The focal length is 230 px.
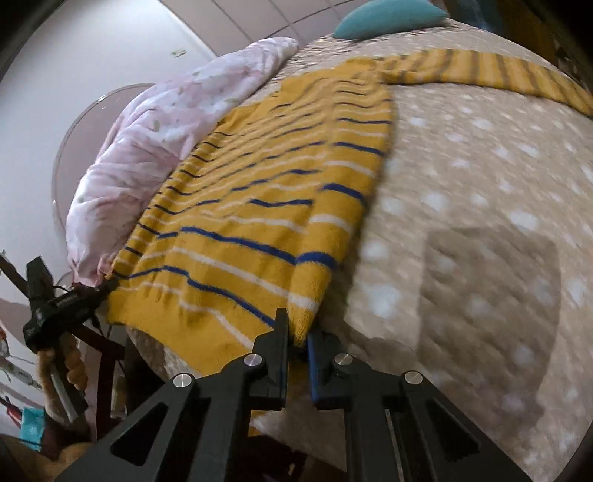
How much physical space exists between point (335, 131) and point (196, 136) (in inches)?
23.12

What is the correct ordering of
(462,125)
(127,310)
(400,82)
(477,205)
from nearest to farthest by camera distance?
(477,205) < (462,125) < (400,82) < (127,310)

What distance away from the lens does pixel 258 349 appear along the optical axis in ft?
0.286

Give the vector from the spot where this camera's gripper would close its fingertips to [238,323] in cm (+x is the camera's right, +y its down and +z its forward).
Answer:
(-3.5, 0.7, 0.9)

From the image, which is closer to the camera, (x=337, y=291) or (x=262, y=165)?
(x=337, y=291)

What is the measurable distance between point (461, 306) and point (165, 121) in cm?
79.1

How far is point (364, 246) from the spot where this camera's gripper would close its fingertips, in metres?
0.059

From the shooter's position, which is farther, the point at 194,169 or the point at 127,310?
the point at 194,169

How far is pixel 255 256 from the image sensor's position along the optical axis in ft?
0.499

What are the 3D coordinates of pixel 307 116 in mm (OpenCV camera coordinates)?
(20, -177, 251)

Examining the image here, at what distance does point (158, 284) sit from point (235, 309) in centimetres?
13.0

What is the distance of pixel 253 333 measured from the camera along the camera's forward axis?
0.419ft

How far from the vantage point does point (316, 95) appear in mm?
267

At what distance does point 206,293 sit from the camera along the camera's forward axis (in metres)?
0.164

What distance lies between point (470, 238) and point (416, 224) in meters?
0.034

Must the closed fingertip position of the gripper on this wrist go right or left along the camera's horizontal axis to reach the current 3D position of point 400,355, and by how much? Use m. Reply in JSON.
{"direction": "right", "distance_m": 0.051}

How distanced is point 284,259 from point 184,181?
0.320m

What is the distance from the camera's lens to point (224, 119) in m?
0.469

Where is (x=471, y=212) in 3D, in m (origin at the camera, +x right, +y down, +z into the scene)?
(0.103, -0.025, 0.099)

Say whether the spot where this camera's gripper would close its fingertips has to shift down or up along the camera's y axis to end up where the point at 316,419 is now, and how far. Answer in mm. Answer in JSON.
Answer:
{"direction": "down", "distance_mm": 52}

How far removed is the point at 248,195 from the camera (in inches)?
8.40

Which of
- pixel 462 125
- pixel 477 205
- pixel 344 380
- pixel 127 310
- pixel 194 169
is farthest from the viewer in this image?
pixel 194 169

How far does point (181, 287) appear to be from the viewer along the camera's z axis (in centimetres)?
18.8

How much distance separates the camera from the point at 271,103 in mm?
382

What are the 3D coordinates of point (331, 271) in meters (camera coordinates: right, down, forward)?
(0.020, 0.009, 0.118)

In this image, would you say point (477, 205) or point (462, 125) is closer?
point (477, 205)

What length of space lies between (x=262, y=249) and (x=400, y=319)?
0.316ft
